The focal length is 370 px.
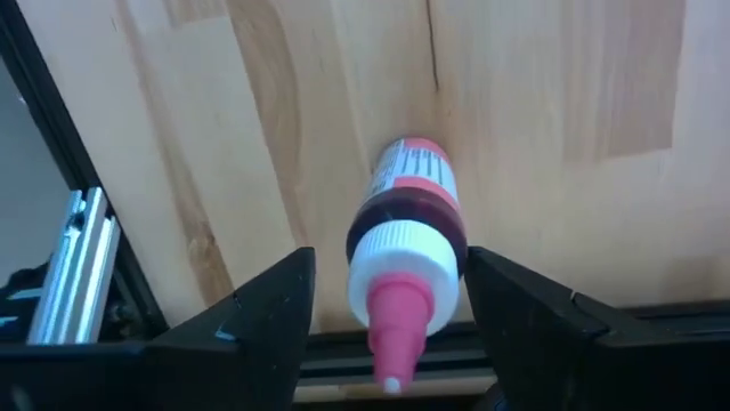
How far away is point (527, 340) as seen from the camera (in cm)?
7.6

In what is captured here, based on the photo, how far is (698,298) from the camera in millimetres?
182

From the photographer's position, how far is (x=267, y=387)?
2.66 inches

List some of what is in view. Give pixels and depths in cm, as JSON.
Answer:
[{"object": "metal rail", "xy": [69, 274], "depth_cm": 17.9}, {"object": "wooden table", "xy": [548, 104], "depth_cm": 15.4}, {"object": "pink-tipped bottle", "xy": [402, 244], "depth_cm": 8.5}]

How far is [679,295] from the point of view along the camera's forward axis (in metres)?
0.182

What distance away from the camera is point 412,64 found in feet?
0.509

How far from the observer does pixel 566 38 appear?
145mm

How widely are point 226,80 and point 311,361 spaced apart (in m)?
0.152

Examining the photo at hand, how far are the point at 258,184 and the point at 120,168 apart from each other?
0.073 meters

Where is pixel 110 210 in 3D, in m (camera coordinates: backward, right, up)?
(-0.198, -0.136, -0.003)

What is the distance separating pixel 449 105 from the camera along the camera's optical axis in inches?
6.26

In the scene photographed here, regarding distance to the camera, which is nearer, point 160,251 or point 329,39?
point 329,39

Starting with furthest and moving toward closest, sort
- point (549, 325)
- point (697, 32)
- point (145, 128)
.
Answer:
point (145, 128) → point (697, 32) → point (549, 325)

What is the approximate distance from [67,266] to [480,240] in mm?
202

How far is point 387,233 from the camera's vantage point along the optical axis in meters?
0.090

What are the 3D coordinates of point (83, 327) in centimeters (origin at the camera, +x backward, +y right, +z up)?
(-17.6, -13.3, -5.8)

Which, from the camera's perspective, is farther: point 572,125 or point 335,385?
point 335,385

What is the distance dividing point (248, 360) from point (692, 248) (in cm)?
20.6
